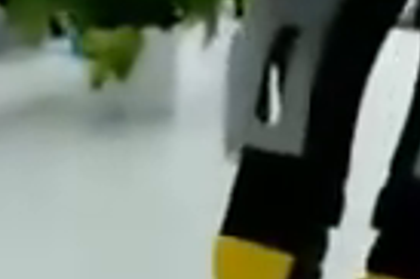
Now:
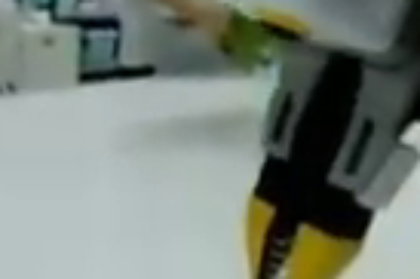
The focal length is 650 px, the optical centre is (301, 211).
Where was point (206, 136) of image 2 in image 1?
[2, 125]
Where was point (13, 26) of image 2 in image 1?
out of view
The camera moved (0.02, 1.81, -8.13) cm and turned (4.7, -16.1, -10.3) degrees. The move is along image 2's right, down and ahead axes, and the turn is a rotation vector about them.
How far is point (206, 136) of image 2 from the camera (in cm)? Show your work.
Same point in image 1: (2, 125)
Lens distortion: too large to triangulate
Estimated depth ≈ 104.4 cm
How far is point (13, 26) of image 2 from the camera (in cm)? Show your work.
Same point in image 1: out of view, so can't triangulate
Estimated depth ≈ 295.3 cm
